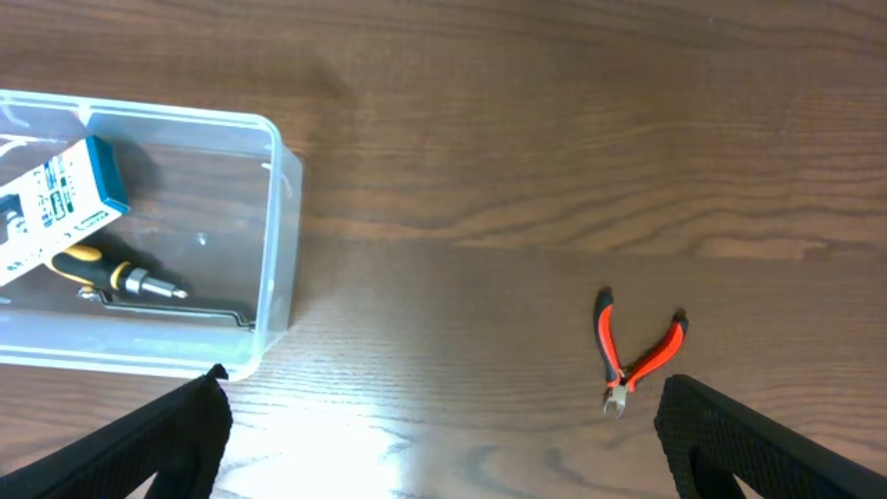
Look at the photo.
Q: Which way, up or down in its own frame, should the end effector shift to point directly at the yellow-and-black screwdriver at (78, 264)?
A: down
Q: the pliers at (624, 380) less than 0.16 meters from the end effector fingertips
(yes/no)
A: no
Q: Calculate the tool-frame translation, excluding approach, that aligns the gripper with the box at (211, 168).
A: left by 21.0 centimeters, then down by 3.2 centimeters
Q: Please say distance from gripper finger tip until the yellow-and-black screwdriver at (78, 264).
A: 41.5 centimeters
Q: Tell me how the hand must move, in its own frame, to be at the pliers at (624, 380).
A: right by 16.5 centimeters, then down by 20.6 centimeters, then forward by 24.8 centimeters
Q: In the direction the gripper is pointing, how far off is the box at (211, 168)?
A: 32.7 centimeters
